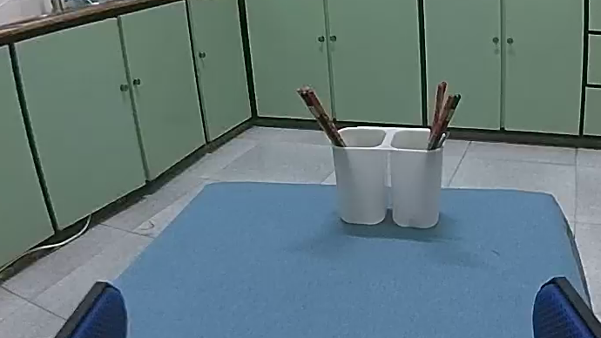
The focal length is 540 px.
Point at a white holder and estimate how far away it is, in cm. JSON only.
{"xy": [414, 164], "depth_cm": 70.5}
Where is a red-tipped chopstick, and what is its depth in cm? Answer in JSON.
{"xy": [327, 125], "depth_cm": 70.6}
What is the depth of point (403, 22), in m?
2.404
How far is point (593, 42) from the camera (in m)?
2.066
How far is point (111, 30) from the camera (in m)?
1.903
